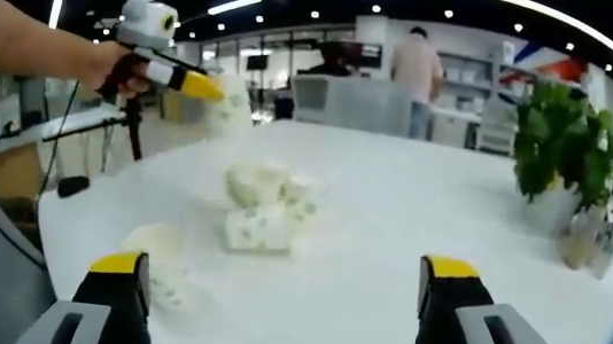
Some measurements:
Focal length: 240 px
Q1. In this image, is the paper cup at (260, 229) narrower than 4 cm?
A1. no

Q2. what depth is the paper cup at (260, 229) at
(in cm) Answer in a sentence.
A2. The depth is 30.0 cm.

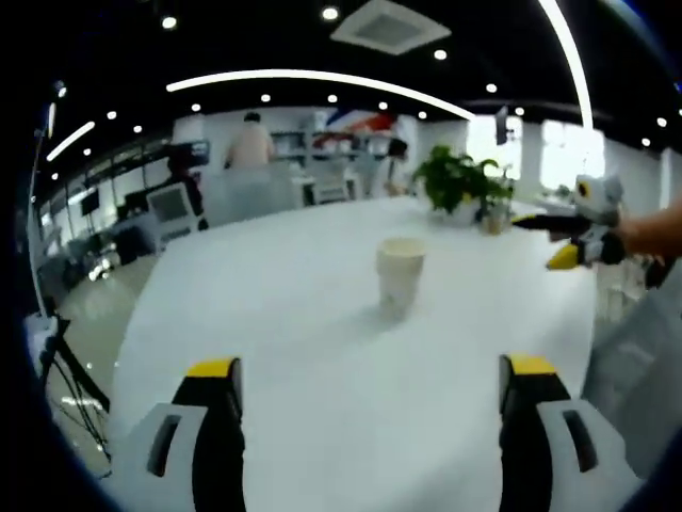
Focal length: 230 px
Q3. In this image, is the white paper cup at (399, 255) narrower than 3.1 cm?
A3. no

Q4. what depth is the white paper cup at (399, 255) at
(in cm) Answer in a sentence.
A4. The depth is 29.5 cm.

